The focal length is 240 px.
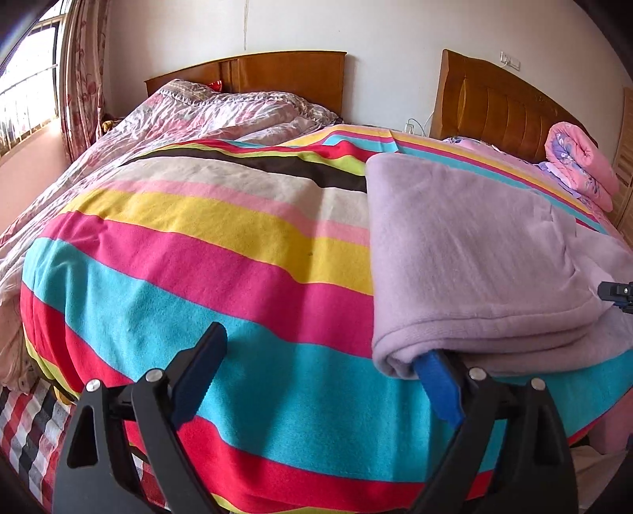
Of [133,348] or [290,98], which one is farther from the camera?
[290,98]

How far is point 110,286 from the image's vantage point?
0.13 meters

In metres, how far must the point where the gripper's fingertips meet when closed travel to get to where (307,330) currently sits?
0.005

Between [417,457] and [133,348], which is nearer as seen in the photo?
[417,457]

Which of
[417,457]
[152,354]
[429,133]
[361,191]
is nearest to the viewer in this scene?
[417,457]

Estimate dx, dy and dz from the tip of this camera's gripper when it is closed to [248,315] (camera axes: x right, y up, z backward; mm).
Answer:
(-36, 5, 3)

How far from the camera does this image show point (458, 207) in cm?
15.7

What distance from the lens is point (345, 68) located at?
45.64 inches

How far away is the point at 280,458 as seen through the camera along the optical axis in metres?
0.08

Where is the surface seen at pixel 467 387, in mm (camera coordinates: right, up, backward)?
(53, -44, -64)

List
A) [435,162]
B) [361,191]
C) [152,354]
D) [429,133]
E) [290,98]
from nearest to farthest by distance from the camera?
1. [152,354]
2. [435,162]
3. [361,191]
4. [290,98]
5. [429,133]

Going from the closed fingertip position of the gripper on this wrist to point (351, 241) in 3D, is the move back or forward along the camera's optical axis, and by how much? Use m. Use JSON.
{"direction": "forward", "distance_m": 0.055}

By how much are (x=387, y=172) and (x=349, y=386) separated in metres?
0.17

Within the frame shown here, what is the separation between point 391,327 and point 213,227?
0.453 feet

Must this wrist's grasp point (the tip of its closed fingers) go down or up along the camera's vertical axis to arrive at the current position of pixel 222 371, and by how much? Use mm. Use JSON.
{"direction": "down", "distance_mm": 19}

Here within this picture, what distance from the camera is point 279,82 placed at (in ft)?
4.00

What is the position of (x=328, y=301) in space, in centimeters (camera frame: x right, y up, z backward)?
(0.8, -2.5, -14.6)

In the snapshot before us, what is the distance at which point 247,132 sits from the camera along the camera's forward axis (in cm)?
84.6

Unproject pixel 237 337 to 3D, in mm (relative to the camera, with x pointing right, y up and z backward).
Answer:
(-41, -40, -118)

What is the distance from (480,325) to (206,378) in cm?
11.5

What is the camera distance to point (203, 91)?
1147mm

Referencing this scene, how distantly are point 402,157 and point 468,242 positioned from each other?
0.12 m

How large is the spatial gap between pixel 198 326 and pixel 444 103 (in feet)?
5.37

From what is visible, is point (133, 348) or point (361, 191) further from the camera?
point (361, 191)

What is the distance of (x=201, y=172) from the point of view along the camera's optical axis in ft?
0.74

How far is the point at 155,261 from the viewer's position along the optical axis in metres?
0.14

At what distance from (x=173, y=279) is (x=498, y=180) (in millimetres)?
492
